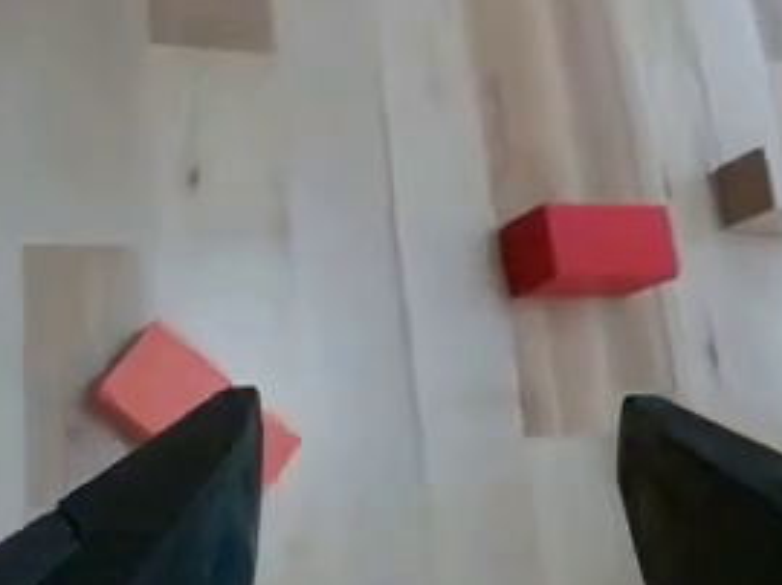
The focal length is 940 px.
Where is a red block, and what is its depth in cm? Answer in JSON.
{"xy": [583, 250], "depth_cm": 34.7}
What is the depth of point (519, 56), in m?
0.397
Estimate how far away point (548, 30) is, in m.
0.409
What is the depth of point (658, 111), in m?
0.424
